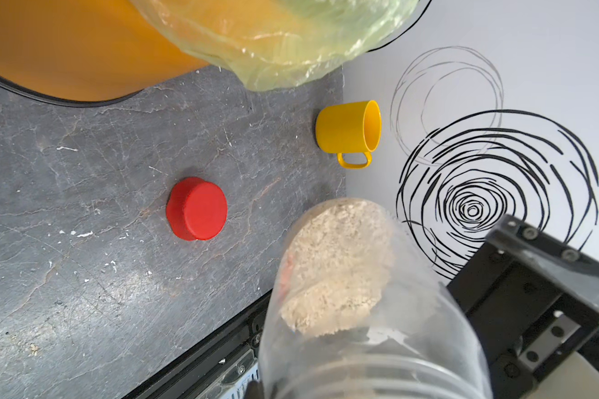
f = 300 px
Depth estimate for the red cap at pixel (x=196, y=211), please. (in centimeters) 34.4
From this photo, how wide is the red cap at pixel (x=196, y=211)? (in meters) 0.070
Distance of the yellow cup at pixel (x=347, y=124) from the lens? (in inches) 20.3
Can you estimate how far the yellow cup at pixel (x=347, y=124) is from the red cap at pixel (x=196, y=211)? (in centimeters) 31.0
